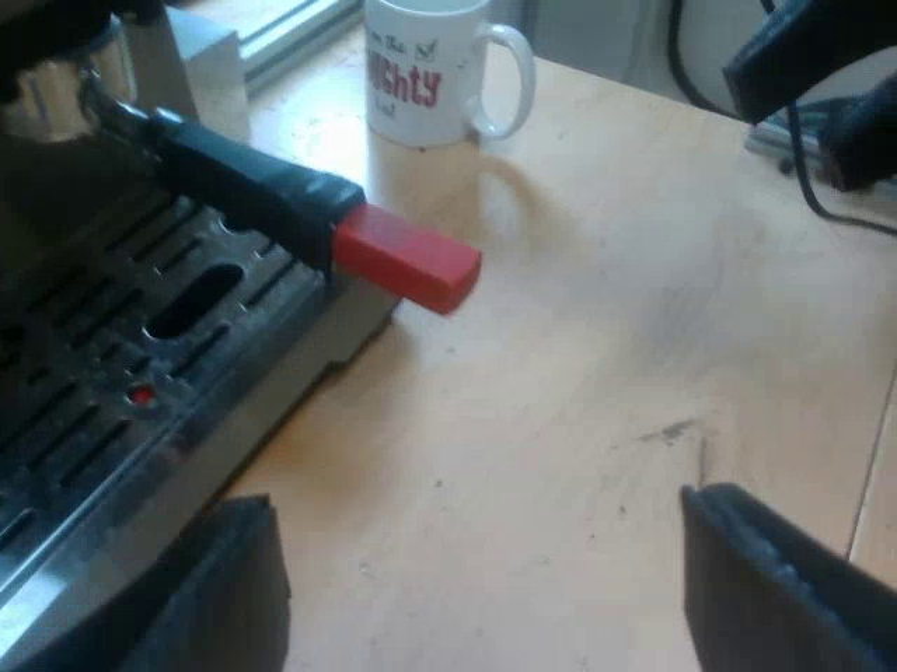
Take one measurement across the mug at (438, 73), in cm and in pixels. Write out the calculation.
Actual span ≈ 10.9 cm
Endpoints: (367, 73), (534, 73)
Span in the image = 534 − 367 = 167 px
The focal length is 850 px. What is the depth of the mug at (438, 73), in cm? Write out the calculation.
Depth = focal length × actual span / span in the image = 850 × 10.9 / 167 = 55.5 cm
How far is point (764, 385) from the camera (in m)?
0.449
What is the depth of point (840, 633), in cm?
7.7
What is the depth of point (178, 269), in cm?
39.6
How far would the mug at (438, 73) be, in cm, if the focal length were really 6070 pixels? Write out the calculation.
Depth = focal length × actual span / span in the image = 6070 × 10.9 / 167 = 396.2 cm
